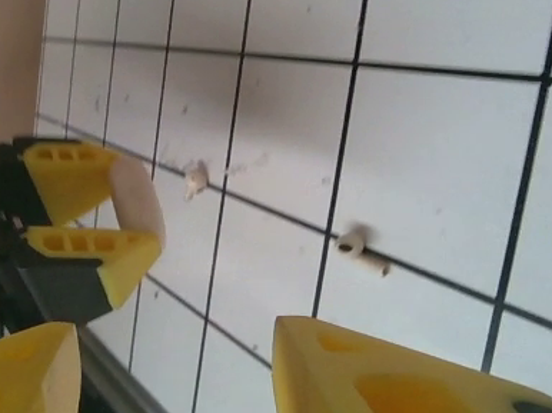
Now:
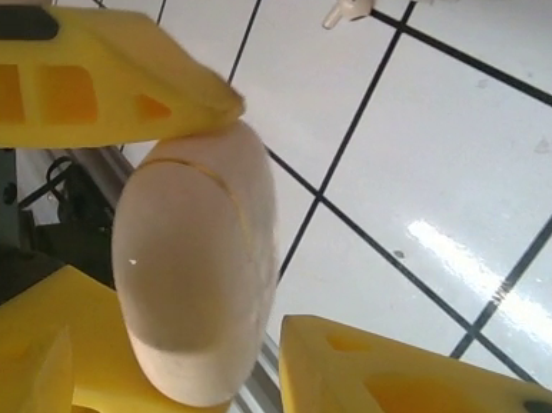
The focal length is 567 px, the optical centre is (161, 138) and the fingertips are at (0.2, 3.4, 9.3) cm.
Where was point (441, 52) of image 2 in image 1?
[244, 203]
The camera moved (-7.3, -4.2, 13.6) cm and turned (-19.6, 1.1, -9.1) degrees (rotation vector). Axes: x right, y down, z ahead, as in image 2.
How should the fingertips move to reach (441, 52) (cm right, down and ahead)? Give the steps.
In image 1: (244, 203)
Lens distortion: small
Corrected for the turn = (244, 203) rotated by (19.6, -1.1, 9.1) degrees = (238, 19)
Shift in x = 238 - 441 = -203 px
Pixels from centre = 238 - 161 = 77 px
Depth = (focal length * move right - pixels from centre * move ahead) / shift = (567 * (-7.3) - 77 * 13.6) / (-203) = (-4139.1 - 1047.2) / (-203) = -5186.3 / (-203) = 25.5 cm
Right of the camera ~ 12.8 cm
Down from the camera ~ -4.0 cm
From the fingertips = (right, down, depth) - fingertips = (12.8, -4.0, 25.5) - (0.2, 3.4, 9.3) = (12.6, -7.4, 16.2) cm
Between the fingers? no
